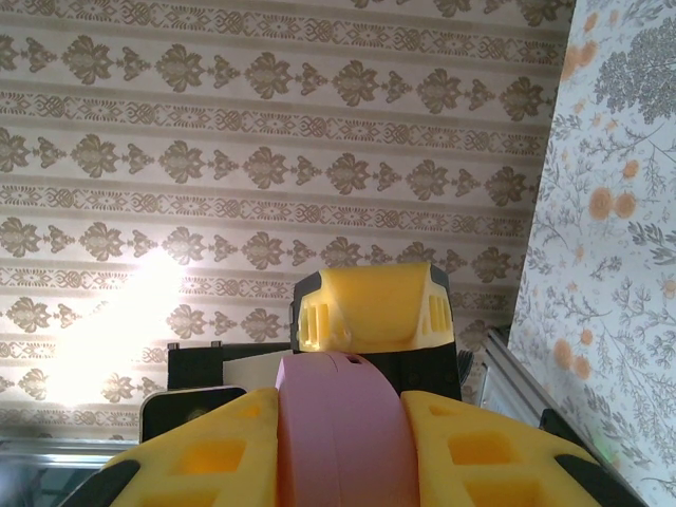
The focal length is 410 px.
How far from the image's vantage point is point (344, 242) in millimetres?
718

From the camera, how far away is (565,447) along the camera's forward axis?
65 mm

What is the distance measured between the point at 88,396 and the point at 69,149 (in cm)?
45.8

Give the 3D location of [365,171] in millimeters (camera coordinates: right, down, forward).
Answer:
(41, -135, 686)

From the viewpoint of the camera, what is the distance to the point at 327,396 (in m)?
0.079

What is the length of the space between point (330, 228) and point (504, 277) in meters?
0.330

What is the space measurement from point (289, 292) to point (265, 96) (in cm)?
33.0

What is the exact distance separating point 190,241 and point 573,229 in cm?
58.7

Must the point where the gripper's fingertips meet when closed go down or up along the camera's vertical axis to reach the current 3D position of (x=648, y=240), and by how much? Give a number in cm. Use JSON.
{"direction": "up", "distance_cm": 4.9}

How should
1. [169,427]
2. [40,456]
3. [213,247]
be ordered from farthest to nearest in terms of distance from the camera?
[40,456] → [213,247] → [169,427]

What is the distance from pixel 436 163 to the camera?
2.258 feet

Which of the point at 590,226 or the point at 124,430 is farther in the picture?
the point at 124,430

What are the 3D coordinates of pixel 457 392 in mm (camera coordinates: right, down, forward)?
(47, 56, 165)

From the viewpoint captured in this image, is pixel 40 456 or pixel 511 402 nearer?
pixel 511 402

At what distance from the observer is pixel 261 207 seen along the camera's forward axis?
694 mm

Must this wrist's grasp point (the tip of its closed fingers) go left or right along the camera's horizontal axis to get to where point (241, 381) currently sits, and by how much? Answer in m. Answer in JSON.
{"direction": "left", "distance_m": 0.044}

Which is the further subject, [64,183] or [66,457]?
[66,457]

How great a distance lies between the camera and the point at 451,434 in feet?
0.230

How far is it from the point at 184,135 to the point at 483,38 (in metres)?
0.495

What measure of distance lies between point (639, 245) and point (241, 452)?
0.489m

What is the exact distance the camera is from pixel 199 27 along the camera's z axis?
2.013ft

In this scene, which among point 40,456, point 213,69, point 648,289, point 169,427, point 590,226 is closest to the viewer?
point 169,427

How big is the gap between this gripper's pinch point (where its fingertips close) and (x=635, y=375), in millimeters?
459

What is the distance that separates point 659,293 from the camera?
40.1 centimetres

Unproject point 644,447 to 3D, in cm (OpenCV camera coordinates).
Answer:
(30.3, 19.4, 40.7)

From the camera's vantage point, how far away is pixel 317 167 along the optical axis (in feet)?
2.234

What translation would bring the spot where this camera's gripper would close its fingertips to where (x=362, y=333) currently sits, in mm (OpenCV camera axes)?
(4, -15, 11)
